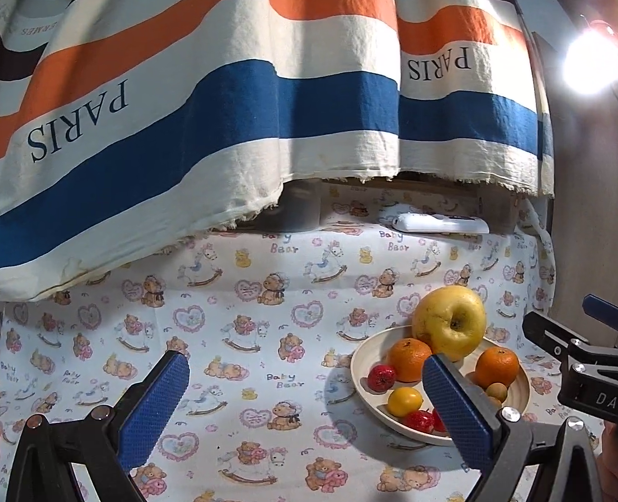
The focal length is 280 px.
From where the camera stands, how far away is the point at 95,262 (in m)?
0.189

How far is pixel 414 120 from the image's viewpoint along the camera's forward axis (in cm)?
33.2

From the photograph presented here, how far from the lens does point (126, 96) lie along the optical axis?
0.594ft

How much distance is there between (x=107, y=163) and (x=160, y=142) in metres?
0.057

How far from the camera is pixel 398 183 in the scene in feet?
1.521

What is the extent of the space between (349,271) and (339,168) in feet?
0.378

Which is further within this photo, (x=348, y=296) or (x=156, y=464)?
(x=348, y=296)

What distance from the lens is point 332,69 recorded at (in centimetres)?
22.4

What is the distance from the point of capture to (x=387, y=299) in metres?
0.325

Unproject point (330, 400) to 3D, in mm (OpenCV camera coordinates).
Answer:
(22, 141, 237)

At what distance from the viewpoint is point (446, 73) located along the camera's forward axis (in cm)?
27.8

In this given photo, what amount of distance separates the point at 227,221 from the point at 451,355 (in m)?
0.255

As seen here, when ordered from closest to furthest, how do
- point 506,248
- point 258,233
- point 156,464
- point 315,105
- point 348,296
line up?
point 156,464 → point 315,105 → point 258,233 → point 348,296 → point 506,248

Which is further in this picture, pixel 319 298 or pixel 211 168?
pixel 319 298

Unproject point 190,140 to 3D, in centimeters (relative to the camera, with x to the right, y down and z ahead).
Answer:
(-8.1, -7.8, 17.0)

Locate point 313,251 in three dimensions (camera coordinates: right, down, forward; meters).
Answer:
(0.005, 0.000, 0.291)

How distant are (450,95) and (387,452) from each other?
39.3 centimetres

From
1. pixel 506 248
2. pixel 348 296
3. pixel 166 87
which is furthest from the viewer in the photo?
pixel 506 248

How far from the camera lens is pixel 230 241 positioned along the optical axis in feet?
0.902

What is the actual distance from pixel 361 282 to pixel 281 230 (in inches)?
4.24

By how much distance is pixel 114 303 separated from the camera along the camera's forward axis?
253 mm

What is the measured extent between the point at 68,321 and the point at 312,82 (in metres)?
0.383
